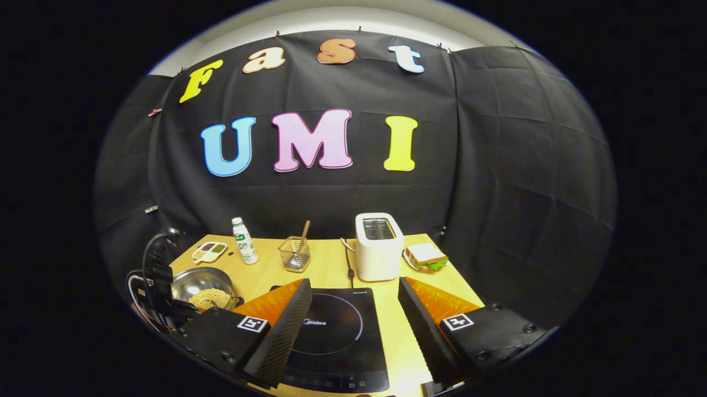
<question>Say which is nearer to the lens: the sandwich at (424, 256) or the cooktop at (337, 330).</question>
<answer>The cooktop.</answer>
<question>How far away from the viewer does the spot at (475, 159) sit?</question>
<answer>It's 80.2 centimetres away.</answer>
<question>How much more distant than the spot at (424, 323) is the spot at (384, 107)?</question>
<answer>About 68.3 centimetres.</answer>
